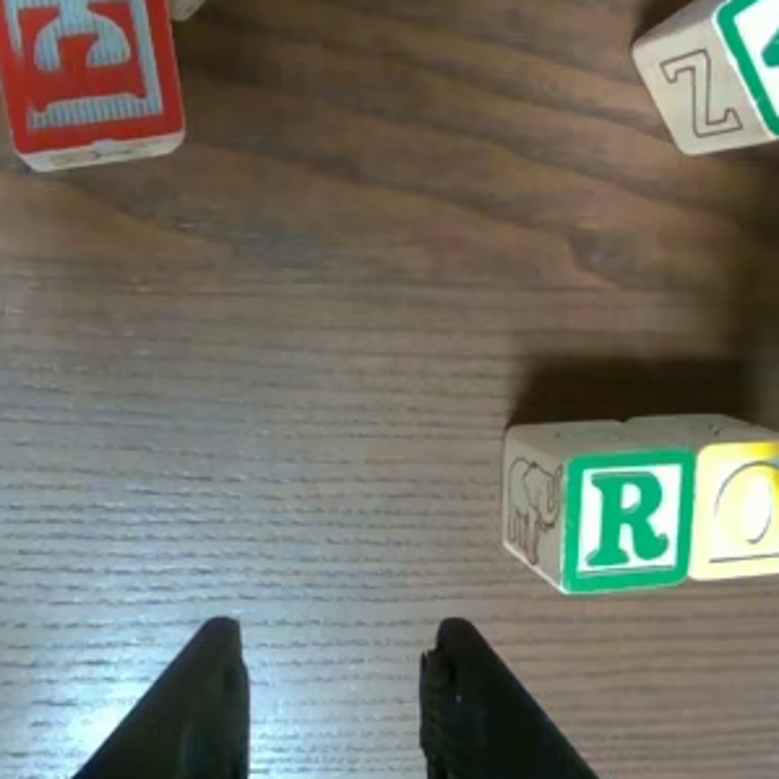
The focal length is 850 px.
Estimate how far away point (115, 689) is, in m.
0.186
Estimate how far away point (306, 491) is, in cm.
19.0
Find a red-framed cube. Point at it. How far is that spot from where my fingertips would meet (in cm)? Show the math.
Where the fingertips would meet: pixel (320, 667), depth ≈ 9.5 cm
Red-framed cube: pixel (76, 11), depth ≈ 13.9 cm
Forward = object depth - fingertip depth = 13.9 - 9.5 = 4.4 cm
Right of the fingertips ≈ -4.0 cm
Down from the fingertips ≈ -9.2 cm
Straight-line distance = √(forward² + right² + down²) = √(4.4² + (-4.0)² + (-9.2)²) = 11.0 cm
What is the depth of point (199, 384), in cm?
18.1
